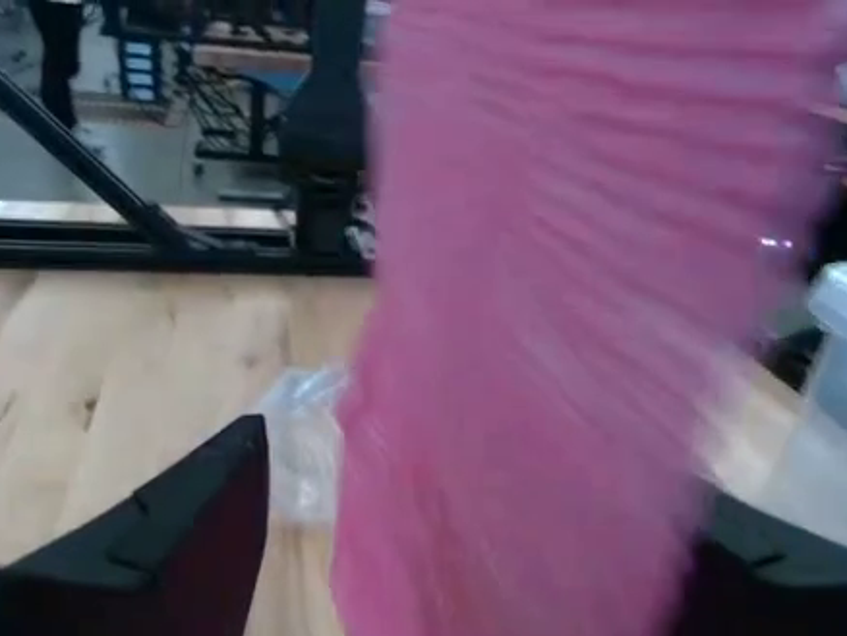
1. Which way should you move, and how far in each direction, so you point directly at the red-pink cloth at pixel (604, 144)?
Right 1.7 centimetres; up 5.2 centimetres
